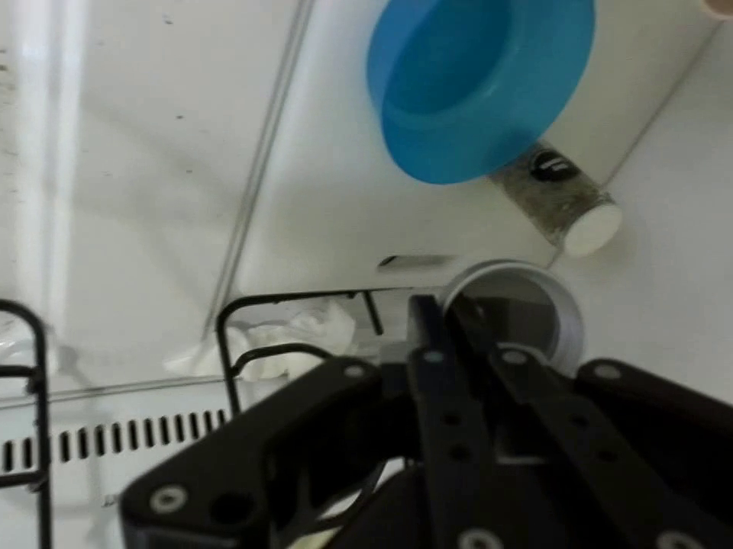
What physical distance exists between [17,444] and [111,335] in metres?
0.101

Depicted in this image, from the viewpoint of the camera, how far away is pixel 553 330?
0.611 ft

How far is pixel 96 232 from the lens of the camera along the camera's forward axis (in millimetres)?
310

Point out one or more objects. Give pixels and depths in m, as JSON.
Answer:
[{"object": "light-blue bowl", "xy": [482, 85], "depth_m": 0.335}, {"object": "white-capped jar", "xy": [554, 191], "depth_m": 0.332}]

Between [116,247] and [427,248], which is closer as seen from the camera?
[116,247]

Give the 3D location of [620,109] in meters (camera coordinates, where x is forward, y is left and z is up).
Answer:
(0.403, -0.177, 0.116)

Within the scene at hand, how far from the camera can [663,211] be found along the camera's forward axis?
16.99 inches

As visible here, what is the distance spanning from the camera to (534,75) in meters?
0.318

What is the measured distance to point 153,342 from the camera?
0.392 meters

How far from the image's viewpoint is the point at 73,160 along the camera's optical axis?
277 mm

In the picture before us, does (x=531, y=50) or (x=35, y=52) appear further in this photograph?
(x=531, y=50)

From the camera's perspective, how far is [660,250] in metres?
0.437

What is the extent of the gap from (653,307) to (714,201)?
0.091m

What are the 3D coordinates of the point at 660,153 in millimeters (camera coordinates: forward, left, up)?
(428, -216, 90)

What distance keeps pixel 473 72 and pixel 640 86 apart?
14.2 centimetres

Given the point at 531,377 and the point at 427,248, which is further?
the point at 427,248

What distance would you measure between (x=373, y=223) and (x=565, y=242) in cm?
12.6

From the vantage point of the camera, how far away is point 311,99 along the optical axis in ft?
0.985
